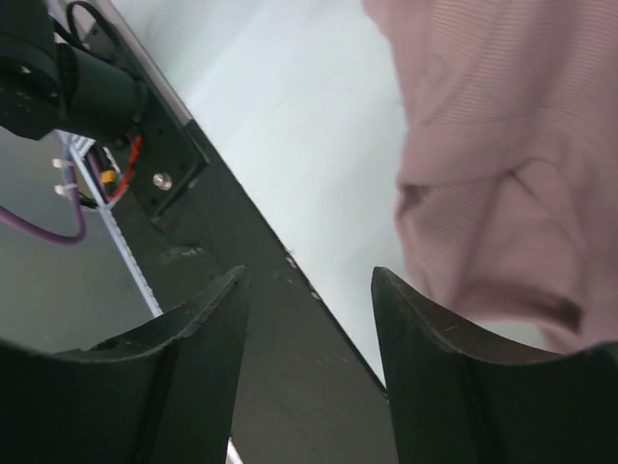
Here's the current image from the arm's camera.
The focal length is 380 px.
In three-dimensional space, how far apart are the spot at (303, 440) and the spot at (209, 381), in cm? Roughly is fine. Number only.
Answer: 18
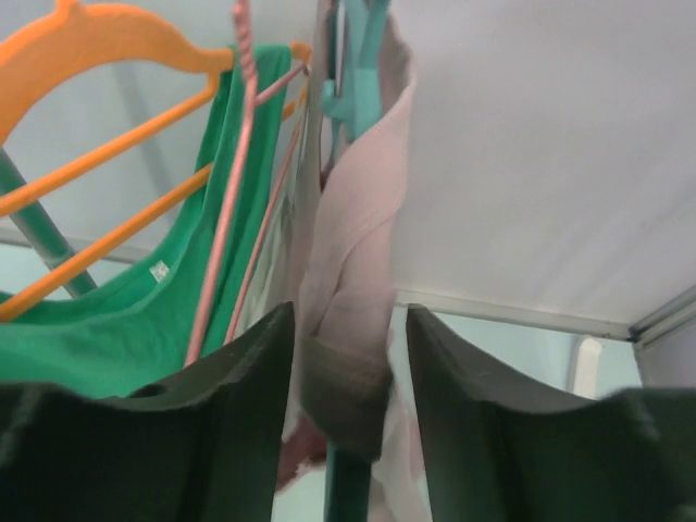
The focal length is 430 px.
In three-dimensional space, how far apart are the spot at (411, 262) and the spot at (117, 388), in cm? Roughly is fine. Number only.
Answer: 40
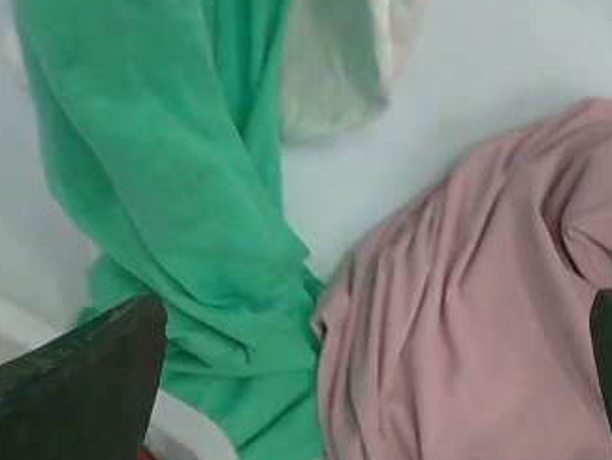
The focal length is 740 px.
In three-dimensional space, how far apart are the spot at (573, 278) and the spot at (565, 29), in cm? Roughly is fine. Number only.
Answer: 20
